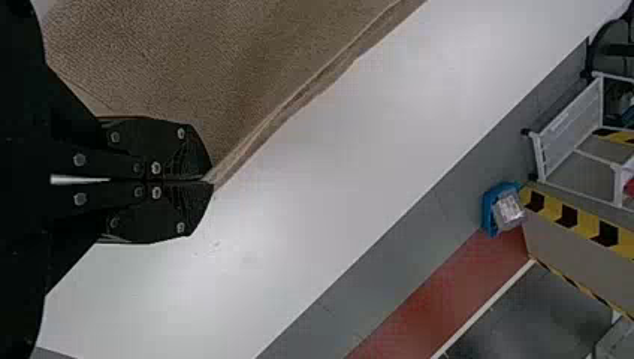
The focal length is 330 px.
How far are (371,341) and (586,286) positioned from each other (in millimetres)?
1476

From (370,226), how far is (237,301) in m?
0.174

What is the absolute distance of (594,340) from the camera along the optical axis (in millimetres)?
4490

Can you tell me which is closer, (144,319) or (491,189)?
(144,319)

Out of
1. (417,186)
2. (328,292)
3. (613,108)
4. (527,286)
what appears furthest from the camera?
(527,286)

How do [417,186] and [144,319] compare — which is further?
[417,186]

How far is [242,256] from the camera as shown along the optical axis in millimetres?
331

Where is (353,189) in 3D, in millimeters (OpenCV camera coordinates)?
(35, 12, 362)

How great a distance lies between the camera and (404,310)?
2.012 m

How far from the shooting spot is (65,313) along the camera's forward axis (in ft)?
0.891

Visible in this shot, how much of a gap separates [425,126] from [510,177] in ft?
6.202

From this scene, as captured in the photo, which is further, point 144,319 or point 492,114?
point 492,114

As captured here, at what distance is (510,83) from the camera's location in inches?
16.22

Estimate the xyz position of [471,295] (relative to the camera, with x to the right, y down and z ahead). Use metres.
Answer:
(1.091, 0.854, 2.348)

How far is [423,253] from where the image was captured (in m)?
1.861

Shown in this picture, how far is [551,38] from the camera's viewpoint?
414 millimetres

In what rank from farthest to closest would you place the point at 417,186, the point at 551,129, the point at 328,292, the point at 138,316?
the point at 551,129 → the point at 328,292 → the point at 417,186 → the point at 138,316

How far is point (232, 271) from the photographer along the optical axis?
332 mm

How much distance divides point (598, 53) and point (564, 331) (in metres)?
3.380

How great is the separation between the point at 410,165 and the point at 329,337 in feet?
5.423

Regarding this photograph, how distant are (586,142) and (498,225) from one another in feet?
2.673

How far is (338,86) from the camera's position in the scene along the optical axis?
0.304 m

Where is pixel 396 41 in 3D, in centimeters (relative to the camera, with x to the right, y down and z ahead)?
(7.3, -13.3, 31.4)
